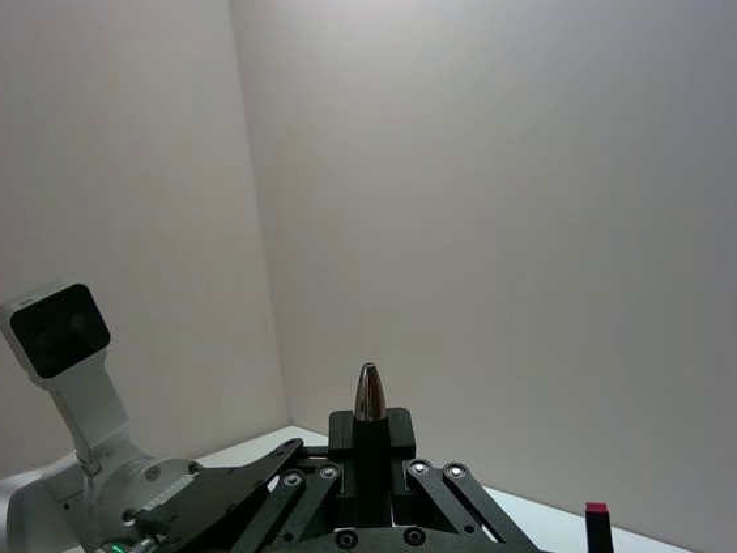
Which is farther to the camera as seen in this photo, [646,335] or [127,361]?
[127,361]

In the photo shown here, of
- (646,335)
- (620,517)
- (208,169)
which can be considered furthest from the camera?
(208,169)

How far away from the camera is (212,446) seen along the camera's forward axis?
91.7 cm

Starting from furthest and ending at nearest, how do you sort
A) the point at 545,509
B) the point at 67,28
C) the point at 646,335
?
the point at 67,28, the point at 545,509, the point at 646,335

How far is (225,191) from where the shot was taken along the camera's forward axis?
0.928 m

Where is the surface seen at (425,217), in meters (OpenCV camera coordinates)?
(0.075, -0.078, 0.680)

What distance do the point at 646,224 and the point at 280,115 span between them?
2.066 feet

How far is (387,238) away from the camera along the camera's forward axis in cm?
73.8

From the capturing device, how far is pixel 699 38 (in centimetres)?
43.1

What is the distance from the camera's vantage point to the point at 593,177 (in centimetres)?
51.1

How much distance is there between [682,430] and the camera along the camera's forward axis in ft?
1.583

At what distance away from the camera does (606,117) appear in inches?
19.44

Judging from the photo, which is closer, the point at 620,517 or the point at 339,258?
the point at 620,517

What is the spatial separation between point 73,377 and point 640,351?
481 millimetres

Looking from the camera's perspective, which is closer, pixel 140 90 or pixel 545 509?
pixel 545 509

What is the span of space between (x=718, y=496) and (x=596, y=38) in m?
0.437

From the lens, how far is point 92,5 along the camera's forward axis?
781 millimetres

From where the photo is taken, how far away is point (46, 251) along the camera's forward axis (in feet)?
2.458

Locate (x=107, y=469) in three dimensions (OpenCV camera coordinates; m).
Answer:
(-0.160, 0.118, 0.310)

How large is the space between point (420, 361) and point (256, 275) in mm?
395

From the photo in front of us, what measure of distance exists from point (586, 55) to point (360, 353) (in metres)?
0.517

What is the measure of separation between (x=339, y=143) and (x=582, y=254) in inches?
16.17

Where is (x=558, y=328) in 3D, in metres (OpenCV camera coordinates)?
(0.207, 0.057, 0.563)
